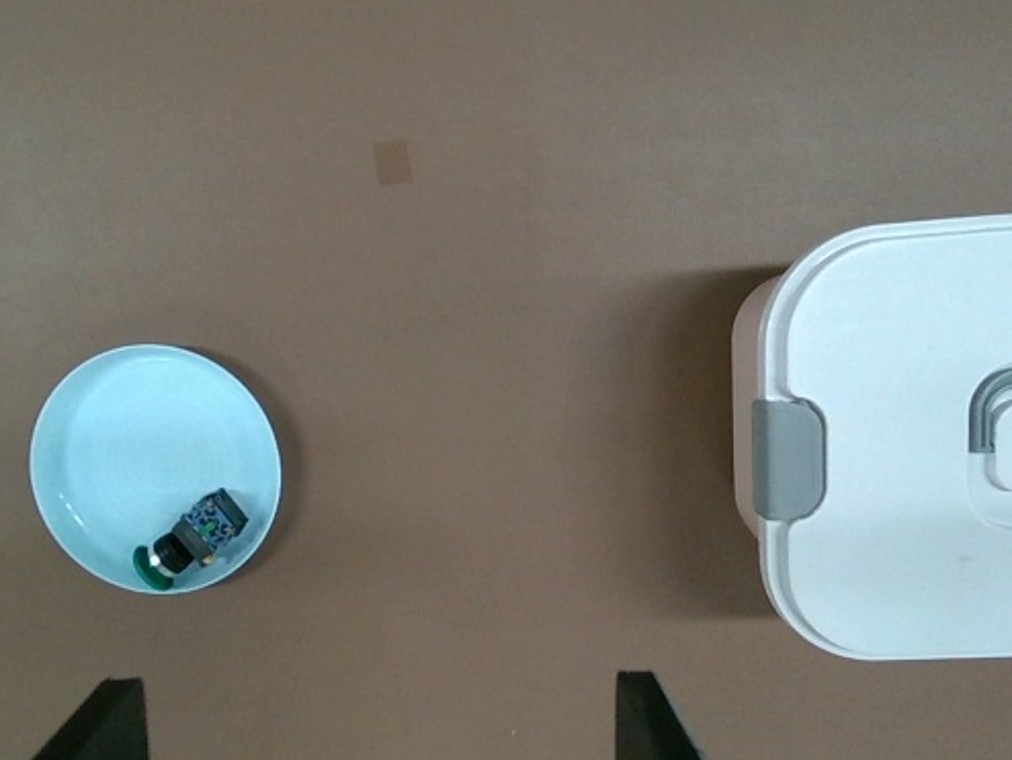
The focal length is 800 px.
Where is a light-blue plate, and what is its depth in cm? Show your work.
Position in the image: (123, 451)
Endpoints: (29, 469), (281, 469)
Size in the image = 281 - 29 = 252 px
Real size ≈ 18.6 cm
Depth = focal length * real size / size in the image = 800 * 18.6 / 252 = 59.0 cm
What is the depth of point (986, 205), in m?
0.537
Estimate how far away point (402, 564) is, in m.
0.591
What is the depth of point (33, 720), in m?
0.624
